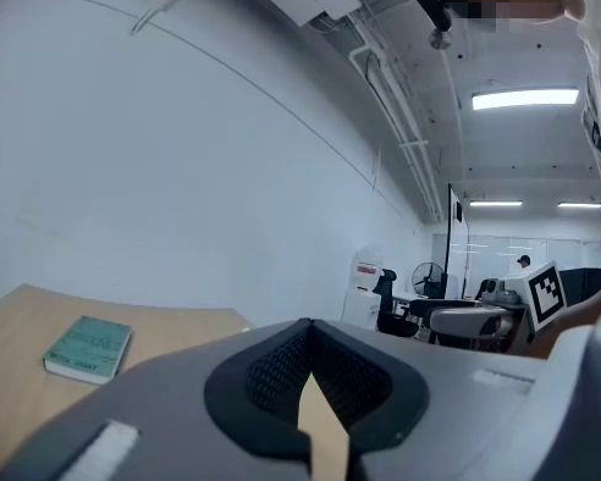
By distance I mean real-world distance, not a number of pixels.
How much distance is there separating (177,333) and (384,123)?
3.25 metres

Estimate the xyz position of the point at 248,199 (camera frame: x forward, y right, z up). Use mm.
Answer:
(1011, -294, 230)

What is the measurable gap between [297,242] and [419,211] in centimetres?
414.7

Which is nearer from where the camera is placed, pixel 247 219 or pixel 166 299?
pixel 166 299

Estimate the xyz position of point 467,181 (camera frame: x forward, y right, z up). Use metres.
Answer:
(3.370, 3.991, 1.400)

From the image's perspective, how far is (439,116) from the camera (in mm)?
2205

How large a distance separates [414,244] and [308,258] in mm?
3480

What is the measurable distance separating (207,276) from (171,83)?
0.99m

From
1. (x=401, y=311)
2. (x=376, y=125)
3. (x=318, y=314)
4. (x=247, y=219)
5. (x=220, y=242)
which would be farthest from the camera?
(x=401, y=311)

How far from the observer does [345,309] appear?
1778mm

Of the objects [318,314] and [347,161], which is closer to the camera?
[318,314]

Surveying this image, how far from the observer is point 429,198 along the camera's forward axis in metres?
3.20

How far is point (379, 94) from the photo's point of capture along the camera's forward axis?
1.35 m

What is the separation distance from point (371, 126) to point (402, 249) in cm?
217.2

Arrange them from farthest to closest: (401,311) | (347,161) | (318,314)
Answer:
(401,311)
(347,161)
(318,314)

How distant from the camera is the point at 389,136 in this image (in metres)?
2.51

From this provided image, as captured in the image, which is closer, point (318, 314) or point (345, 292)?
point (318, 314)

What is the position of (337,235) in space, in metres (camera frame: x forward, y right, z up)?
(1.640, 0.335, 0.049)

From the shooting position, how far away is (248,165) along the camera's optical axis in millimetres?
989

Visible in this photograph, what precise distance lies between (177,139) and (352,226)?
158.9cm

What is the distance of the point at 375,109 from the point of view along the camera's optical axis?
211.6cm

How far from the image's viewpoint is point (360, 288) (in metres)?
1.76

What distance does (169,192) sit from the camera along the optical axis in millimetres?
724
